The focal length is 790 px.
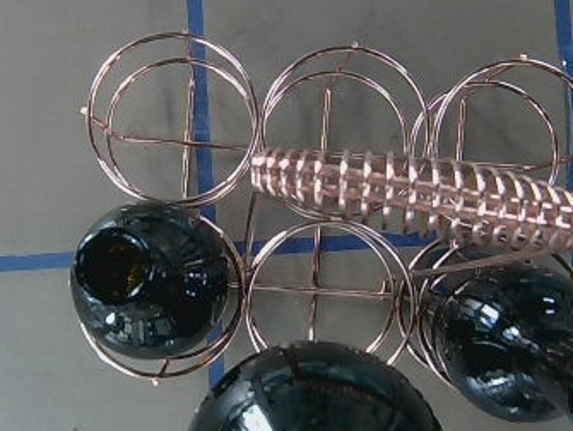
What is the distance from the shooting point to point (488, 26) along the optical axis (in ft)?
1.691

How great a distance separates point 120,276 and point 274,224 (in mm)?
259

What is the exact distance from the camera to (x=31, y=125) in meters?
0.505

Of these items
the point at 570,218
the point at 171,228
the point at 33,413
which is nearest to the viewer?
the point at 570,218

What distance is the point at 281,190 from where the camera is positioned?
195 mm

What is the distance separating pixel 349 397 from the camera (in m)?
0.189

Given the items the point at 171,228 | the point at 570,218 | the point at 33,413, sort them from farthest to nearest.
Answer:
1. the point at 33,413
2. the point at 171,228
3. the point at 570,218

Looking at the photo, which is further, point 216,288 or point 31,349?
point 31,349

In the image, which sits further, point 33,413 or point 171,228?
point 33,413

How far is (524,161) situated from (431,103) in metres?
0.071

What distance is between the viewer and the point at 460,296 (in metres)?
0.372

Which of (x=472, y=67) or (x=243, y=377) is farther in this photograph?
(x=472, y=67)

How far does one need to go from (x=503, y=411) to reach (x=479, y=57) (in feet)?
0.828

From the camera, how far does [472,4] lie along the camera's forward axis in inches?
20.29

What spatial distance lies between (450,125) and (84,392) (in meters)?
0.291

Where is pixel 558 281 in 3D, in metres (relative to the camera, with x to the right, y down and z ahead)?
(0.120, 0.029, 0.350)

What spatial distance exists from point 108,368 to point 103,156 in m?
0.136

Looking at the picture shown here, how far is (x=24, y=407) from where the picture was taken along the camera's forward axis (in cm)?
50.1

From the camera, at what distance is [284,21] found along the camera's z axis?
1.678ft

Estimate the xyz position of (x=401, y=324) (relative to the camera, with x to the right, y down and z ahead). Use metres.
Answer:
(0.070, 0.067, 0.484)

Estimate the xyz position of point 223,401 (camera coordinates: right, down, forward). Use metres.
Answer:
(-0.016, 0.048, 0.204)

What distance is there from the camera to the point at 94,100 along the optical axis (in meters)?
0.506

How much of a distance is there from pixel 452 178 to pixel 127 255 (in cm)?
11.5
